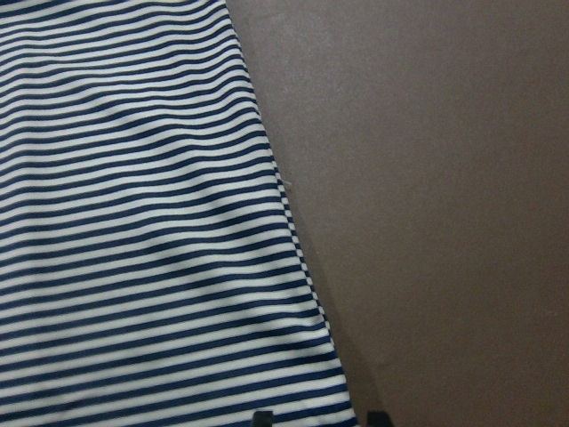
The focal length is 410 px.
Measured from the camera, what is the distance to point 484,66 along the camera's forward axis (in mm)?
205

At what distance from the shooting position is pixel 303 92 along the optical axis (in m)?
0.203

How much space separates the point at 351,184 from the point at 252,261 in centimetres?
5.7

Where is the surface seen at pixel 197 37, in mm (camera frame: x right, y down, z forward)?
(-46, -91, 214)

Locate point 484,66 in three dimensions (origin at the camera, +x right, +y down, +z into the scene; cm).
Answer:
(10.0, -7.3, 20.5)

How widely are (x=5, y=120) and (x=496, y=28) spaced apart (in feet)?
0.824

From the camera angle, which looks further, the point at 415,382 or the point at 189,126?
the point at 189,126

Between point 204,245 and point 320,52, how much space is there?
114 millimetres

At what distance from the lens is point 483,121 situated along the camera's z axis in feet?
0.643

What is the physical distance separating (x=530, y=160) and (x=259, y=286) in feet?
0.447

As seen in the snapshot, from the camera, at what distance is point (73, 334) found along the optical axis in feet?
0.553

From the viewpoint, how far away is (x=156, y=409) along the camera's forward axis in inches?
6.24

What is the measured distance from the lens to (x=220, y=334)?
16.7 cm

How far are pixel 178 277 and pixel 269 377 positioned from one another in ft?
0.183

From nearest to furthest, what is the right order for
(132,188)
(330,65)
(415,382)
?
(415,382)
(132,188)
(330,65)

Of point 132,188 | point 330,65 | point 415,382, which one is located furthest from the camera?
point 330,65

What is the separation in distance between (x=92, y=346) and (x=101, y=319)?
11 millimetres

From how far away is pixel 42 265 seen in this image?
0.177 m

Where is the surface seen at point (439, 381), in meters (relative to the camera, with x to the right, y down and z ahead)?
(0.060, 0.066, 0.161)

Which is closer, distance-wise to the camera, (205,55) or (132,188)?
(132,188)

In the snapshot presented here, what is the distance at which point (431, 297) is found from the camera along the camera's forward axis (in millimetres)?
171

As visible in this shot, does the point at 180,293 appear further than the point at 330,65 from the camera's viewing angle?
No

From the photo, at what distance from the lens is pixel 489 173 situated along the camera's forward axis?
188mm
